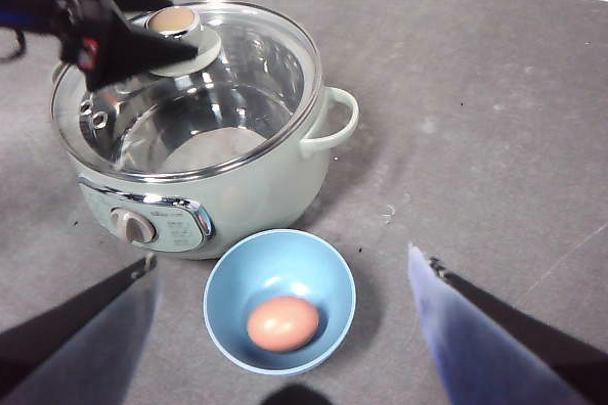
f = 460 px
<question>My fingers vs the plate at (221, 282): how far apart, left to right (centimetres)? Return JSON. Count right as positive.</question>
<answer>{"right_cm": -5.6}</answer>
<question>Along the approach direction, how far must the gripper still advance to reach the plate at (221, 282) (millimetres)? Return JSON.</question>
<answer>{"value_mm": 215}</answer>
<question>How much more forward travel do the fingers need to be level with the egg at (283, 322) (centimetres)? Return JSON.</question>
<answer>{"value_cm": 18.5}</answer>
